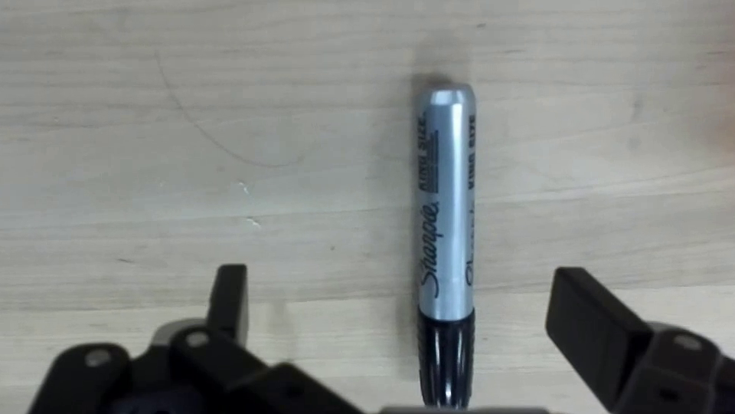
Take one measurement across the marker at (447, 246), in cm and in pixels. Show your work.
Actual span ~ 2.1 cm
Endpoints: (417, 246), (473, 246)
Span in the image = 473 - 417 = 56 px
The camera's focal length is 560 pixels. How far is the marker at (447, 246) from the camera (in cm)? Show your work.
Distance from the camera = focal length * actual span / span in the image = 560 * 2.1 / 56 = 21.0 cm
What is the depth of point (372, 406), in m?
0.27
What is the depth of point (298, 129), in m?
0.22
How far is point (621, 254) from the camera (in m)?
0.23
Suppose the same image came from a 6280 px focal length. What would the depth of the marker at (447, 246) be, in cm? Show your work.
Distance from the camera = focal length * actual span / span in the image = 6280 * 2.1 / 56 = 235.5 cm
